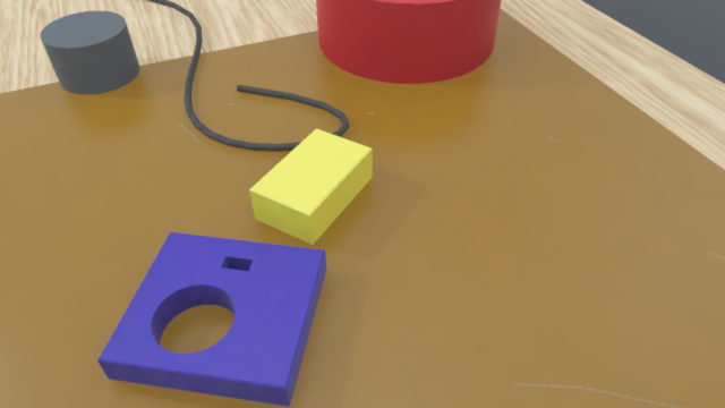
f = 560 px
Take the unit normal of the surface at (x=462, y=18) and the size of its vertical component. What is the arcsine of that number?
about 0°
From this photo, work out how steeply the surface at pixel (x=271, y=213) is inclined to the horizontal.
about 90°
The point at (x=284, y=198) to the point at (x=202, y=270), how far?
about 43 mm
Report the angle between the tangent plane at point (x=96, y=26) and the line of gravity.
about 90°
